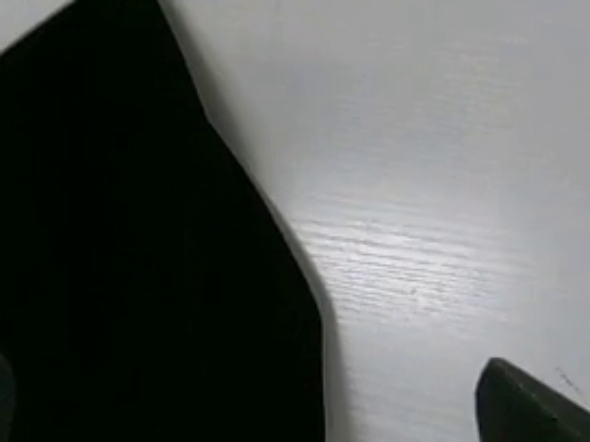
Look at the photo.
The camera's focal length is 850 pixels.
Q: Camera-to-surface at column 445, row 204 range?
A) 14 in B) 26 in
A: A
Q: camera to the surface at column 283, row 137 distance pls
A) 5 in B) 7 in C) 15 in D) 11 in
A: C
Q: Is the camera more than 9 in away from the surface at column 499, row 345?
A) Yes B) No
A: A
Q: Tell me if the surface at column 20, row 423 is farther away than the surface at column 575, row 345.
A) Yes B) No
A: A
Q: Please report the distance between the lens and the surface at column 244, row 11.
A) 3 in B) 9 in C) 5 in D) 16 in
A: D
